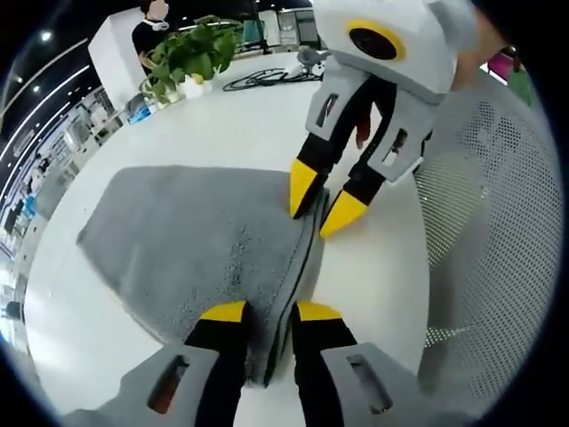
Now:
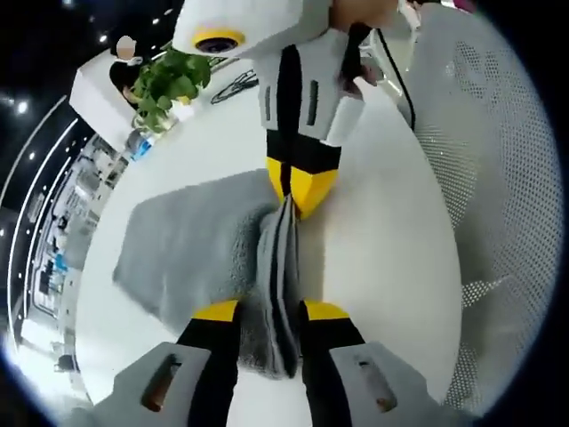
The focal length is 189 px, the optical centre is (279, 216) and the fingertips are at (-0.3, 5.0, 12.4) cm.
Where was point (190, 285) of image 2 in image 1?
[167, 269]
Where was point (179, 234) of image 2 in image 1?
[165, 211]
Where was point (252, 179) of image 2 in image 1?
[265, 178]
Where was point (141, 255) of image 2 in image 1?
[115, 223]
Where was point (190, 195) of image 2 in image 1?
[186, 175]
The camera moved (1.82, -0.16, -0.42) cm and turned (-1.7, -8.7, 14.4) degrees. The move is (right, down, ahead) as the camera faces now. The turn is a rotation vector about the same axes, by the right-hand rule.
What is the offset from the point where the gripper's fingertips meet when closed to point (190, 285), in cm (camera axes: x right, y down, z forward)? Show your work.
Match in image 1: (167, 269)
Lens distortion: too large to triangulate
Estimated depth ≈ 15.8 cm
Right of the camera ≈ -8.4 cm
Down from the camera ≈ 6.5 cm
From the fingertips = (right, down, depth) − fingertips = (-8.4, 6.5, 15.8) − (-0.3, 5.0, 12.4) = (-8.1, 1.5, 3.4) cm
Would the fingertips close on that exact spot? no
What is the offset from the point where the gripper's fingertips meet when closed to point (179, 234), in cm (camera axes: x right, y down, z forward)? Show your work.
Match in image 1: (165, 211)
Lens distortion: too large to triangulate
Estimated depth ≈ 20.0 cm
Right of the camera ≈ -11.8 cm
Down from the camera ≈ 2.1 cm
From the fingertips = (right, down, depth) − fingertips = (-11.8, 2.1, 20.0) − (-0.3, 5.0, 12.4) = (-11.5, -2.9, 7.6) cm
Would the fingertips close on that exact spot? no
